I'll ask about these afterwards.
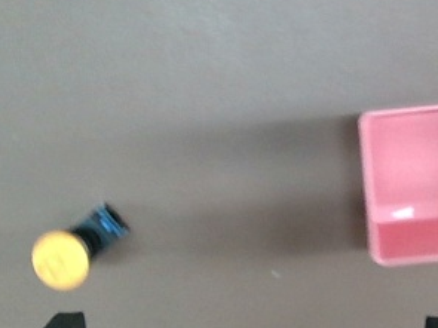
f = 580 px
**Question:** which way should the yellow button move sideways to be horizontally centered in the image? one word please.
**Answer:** right

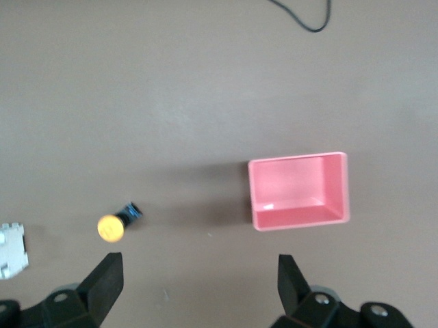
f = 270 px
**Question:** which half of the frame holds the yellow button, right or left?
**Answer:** left

